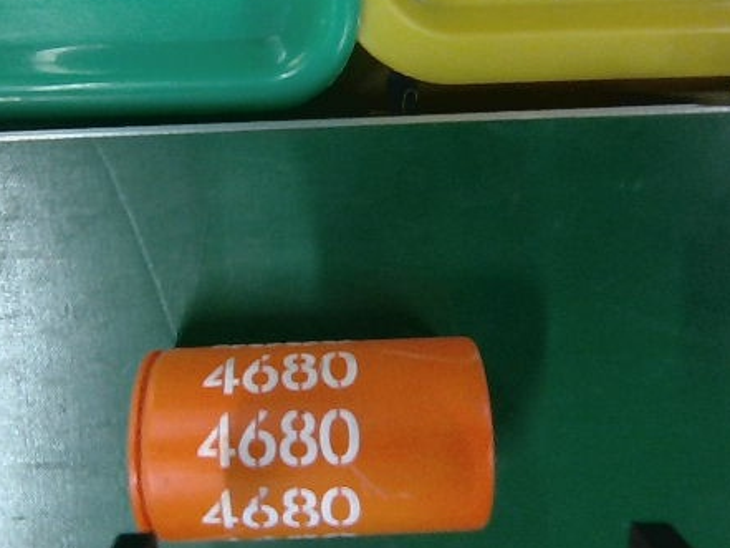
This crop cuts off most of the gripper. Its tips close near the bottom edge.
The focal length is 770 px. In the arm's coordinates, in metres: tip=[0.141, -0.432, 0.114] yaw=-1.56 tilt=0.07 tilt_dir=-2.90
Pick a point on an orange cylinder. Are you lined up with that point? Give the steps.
Orange cylinder: pixel (333, 439)
Where the gripper would land: (382, 512)
Offset right in the picture ≈ -0.011 m
Offset up in the picture ≈ 0.017 m
Picture right, in the arm's axes = (cos(yaw), sin(yaw)) = (cos(-1.56), sin(-1.56)) = (0.011, -1.000)
Picture up, in the arm's axes = (-sin(yaw), cos(yaw)) = (1.000, 0.011)
Move = offset right · picture right + offset up · picture up = -0.011 · (0.011, -1.000) + 0.017 · (1.000, 0.011) = (0.017, 0.011) m
New position = tip + move = (0.141, -0.432) + (0.017, 0.011) = (0.158, -0.421) m
Distance to move = √(0.017² + 0.011²) = 0.02025 m
Lined up (within 0.02 m)? 0.02025 ≥ 0.02, so no
